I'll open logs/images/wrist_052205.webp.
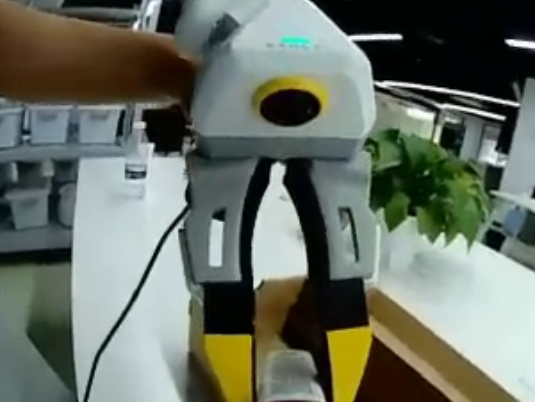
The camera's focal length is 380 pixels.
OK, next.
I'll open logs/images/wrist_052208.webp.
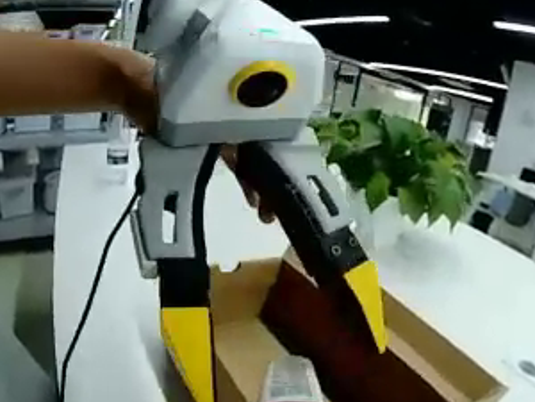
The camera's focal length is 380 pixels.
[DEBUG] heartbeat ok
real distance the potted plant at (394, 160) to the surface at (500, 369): 43 centimeters
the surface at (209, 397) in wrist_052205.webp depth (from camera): 35 centimeters
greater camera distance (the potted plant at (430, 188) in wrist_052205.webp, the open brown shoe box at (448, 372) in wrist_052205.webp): the potted plant
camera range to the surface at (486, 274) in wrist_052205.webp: 85 centimeters
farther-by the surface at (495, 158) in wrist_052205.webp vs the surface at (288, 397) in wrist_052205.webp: 513 centimeters
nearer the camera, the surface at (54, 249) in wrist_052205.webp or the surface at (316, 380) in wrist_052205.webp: the surface at (316, 380) in wrist_052205.webp
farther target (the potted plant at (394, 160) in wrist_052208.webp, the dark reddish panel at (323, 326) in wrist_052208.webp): the potted plant
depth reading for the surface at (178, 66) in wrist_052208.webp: 15 centimeters
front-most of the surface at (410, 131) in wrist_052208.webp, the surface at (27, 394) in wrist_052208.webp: the surface at (27, 394) in wrist_052208.webp
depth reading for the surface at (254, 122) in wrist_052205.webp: 15 centimeters
